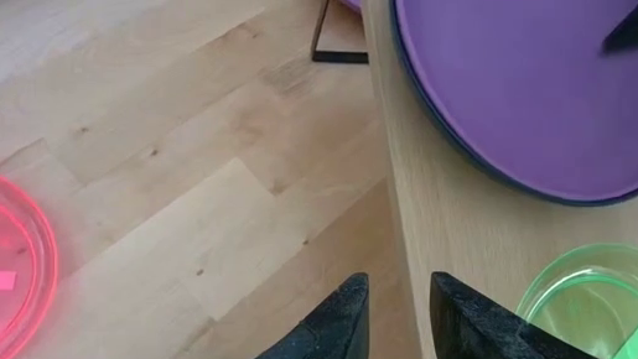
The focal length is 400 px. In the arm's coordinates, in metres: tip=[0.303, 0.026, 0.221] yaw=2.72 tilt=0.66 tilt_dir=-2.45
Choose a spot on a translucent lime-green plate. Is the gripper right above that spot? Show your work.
Translucent lime-green plate: pixel (607, 300)
Going straight down, the gripper lands at: (287, 312)
Gap right in the image ≈ 0.170 m
Gap up in the image ≈ 0.004 m
Image right, in the arm's axes = (cos(yaw), sin(yaw)) = (cos(2.72), sin(2.72)) = (-0.912, 0.409)
Image up, in the arm's axes = (-sin(yaw), cos(yaw)) = (-0.409, -0.912)
Move = gap right * image right + gap up * image up = 0.170 * (-0.912, 0.409) + 0.004 * (-0.409, -0.912) = (-0.157, 0.066) m
Target = tip + move = (0.303, 0.026) + (-0.157, 0.066) = (0.146, 0.092) m
Length of the move = sqrt((-0.157)^2 + 0.066^2) = 0.170 m
Lined up (within 0.02 m)? 0.170 >= 0.02, so no
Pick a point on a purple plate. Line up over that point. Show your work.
Purple plate: pixel (569, 115)
Going straight down, the gripper lands at: (287, 312)
Gap right in the image ≈ 0.139 m
Gap up in the image ≈ 0.111 m
Image right, in the arm's axes = (cos(yaw), sin(yaw)) = (cos(2.72), sin(2.72)) = (-0.912, 0.409)
Image up, in the arm's axes = (-sin(yaw), cos(yaw)) = (-0.409, -0.912)
Move = gap right * image right + gap up * image up = 0.139 * (-0.912, 0.409) + 0.111 * (-0.409, -0.912) = (-0.172, -0.044) m
Target = tip + move = (0.303, 0.026) + (-0.172, -0.044) = (0.131, -0.018) m
Length of the move = sqrt((-0.172)^2 + (-0.044)^2) = 0.178 m
Already lined up (within 0.02 m)? 0.178 >= 0.02, so no
